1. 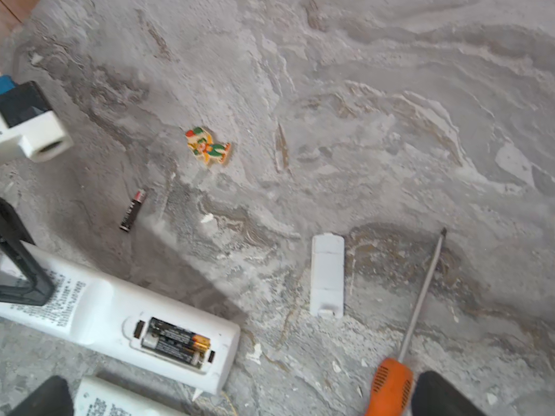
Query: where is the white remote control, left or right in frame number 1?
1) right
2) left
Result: 2
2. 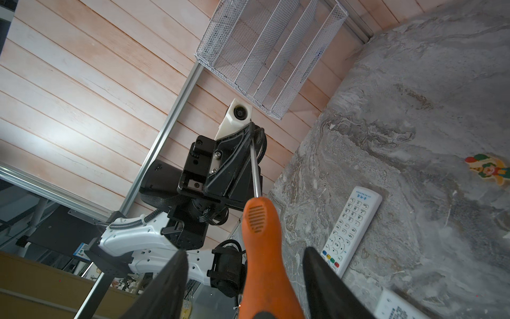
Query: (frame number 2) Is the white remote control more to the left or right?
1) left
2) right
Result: 2
